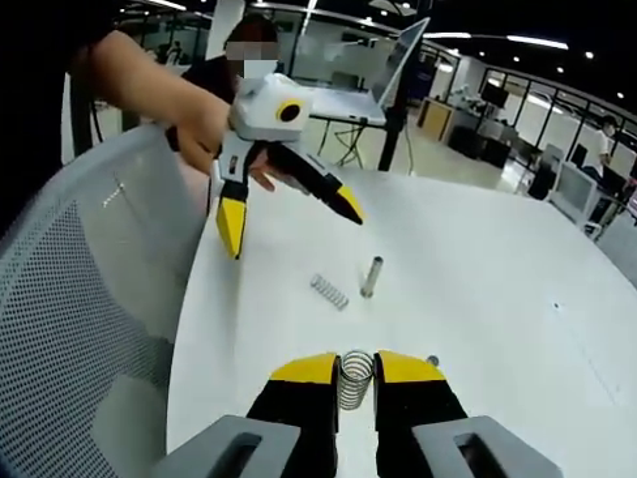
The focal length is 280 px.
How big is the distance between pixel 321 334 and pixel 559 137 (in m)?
6.193

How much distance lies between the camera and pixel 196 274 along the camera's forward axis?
315 millimetres

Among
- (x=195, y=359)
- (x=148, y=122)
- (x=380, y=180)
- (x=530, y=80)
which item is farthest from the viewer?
(x=530, y=80)

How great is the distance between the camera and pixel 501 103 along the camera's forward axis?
12.309 feet

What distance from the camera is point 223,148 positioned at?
246 mm

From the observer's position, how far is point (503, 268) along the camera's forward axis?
43.1 cm

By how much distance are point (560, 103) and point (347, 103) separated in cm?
601.6

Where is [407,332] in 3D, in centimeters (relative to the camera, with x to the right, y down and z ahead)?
(10.1, 10.9, 29.6)

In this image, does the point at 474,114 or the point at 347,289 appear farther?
the point at 474,114

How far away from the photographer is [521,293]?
377 millimetres

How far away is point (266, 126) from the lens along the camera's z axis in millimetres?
254

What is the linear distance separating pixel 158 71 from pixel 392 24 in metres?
5.988

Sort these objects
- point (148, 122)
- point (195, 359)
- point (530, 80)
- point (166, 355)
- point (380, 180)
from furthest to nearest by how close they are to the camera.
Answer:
point (530, 80) → point (380, 180) → point (148, 122) → point (166, 355) → point (195, 359)

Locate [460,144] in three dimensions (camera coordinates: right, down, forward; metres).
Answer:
(2.612, -1.782, 4.482)

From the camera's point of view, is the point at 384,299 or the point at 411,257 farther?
the point at 411,257

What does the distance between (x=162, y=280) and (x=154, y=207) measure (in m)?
0.088

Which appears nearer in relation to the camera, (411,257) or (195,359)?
(195,359)

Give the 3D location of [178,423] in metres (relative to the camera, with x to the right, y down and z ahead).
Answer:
(-0.124, 0.155, 0.174)

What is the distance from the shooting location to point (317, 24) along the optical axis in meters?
4.319

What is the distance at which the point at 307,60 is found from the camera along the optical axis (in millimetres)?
4726

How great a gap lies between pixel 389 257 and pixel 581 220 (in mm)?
2413

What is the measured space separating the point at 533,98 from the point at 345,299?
6.525m

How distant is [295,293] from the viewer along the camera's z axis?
323mm
